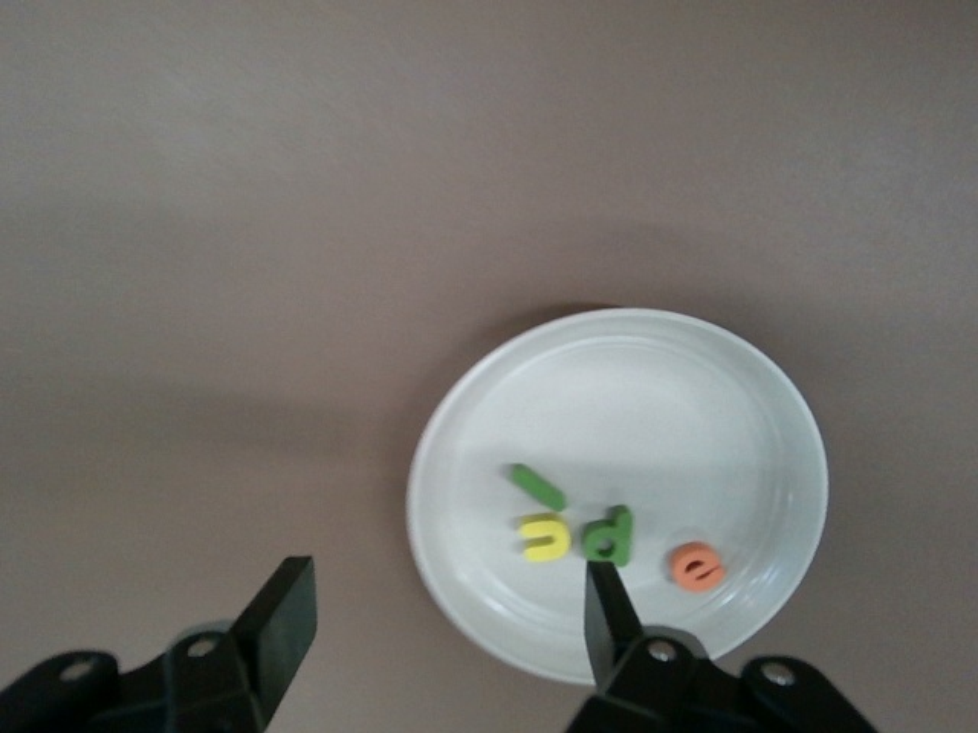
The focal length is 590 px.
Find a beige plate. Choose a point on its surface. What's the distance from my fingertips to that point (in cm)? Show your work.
Where the fingertips would meet: at (453, 583), depth ≈ 16.4 cm
Beige plate: at (642, 382), depth ≈ 29.5 cm
Forward = object depth − fingertip depth = 29.5 − 16.4 = 13.1 cm
Right of the fingertips ≈ 8.5 cm
Down from the fingertips ≈ -5.3 cm
Distance = √(forward² + right² + down²) = √(13.1² + 8.5² + (-5.3)²) = 16.5 cm
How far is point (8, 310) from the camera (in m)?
0.294
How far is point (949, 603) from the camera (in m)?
0.329
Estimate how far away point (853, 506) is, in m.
0.315
